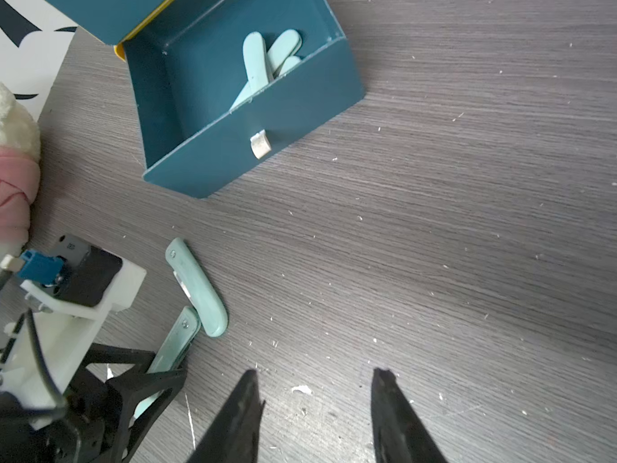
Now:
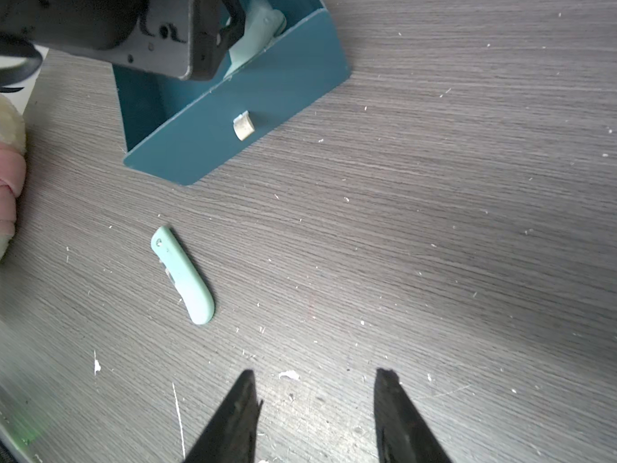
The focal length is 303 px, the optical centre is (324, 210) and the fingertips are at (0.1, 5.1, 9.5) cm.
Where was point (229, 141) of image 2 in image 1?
[246, 158]
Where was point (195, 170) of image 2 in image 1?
[210, 184]
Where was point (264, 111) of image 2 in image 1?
[280, 129]
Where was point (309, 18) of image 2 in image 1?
[328, 45]
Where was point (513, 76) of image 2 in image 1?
[524, 103]
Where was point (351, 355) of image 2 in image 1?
[363, 372]
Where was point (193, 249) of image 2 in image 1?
[207, 262]
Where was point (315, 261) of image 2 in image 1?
[328, 277]
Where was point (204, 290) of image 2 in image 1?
[217, 302]
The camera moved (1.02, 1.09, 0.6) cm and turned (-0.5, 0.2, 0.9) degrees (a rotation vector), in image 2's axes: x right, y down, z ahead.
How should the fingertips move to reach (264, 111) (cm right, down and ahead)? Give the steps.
Match in image 1: (280, 129)
Lens distortion: small
With the camera's turn undone = (280, 129) rotated by (0.5, -0.2, -0.9) degrees = (278, 127)
Shift in y = 127 − 111 = 16 px
Pixels from centre = 127 − 210 = -83 px
Depth = (focal length × move down − pixels from centre × move ahead) / shift = (303 × 1.09 − (-83) × 0.6) / 16 = (330.27 − (-49.8)) / 16 = 380.07 / 16 = 23.8 cm
Right of the camera ≈ -4.7 cm
Down from the camera ≈ -7.3 cm
Offset = (right, down, depth) − fingertips = (-4.7, -7.3, 23.8) − (0.1, 5.1, 9.5) = (-4.8, -12.4, 14.3) cm
If I closed now, would that point be between the fingertips? no
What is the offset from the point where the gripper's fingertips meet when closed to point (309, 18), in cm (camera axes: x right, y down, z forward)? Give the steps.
Match in image 1: (328, 45)
Lens distortion: small
With the camera's turn undone = (328, 45) rotated by (0.5, -0.2, -0.9) degrees = (324, 42)
Shift in y = 42 − 18 = 24 px
Pixels from centre = 42 − 210 = -168 px
Depth = (focal length × move down − pixels from centre × move ahead) / shift = (303 × 1.09 − (-168) × 0.6) / 24 = (330.27 − (-100.8)) / 24 = 431.07 / 24 = 18.0 cm
Right of the camera ≈ -0.9 cm
Down from the camera ≈ -10.7 cm
Offset = (right, down, depth) − fingertips = (-0.9, -10.7, 18.0) − (0.1, 5.1, 9.5) = (-1.0, -15.8, 8.5) cm
If I closed now, would that point be between the fingertips? no
